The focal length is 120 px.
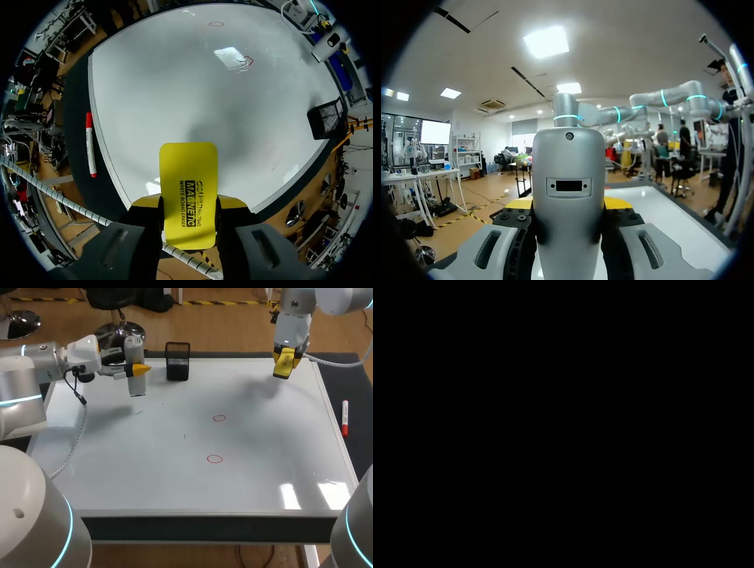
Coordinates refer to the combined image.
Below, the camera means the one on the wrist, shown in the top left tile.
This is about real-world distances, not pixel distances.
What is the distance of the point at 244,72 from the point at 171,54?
0.15m

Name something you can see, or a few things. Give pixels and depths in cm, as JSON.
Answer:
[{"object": "eraser", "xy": [189, 186], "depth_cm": 9.1}]

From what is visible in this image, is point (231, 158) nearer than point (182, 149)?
No

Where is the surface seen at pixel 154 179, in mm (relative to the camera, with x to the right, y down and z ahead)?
(-59, 61, 193)

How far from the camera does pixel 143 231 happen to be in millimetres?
50

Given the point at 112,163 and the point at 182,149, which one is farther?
the point at 112,163

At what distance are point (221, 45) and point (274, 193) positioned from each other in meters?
0.33

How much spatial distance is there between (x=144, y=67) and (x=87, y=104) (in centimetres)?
16.5

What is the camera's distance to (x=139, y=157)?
0.20m

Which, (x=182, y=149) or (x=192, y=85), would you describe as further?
(x=192, y=85)

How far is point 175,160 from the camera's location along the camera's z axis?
93 mm

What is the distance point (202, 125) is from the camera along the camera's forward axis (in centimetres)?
19.4

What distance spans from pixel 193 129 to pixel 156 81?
11.4cm

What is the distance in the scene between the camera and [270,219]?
0.621 ft

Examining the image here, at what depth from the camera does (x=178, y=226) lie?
86mm

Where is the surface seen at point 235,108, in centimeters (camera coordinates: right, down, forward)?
(7.8, -5.9, 19.4)

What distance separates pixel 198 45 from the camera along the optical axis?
0.20m

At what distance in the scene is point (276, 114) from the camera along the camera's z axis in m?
0.19
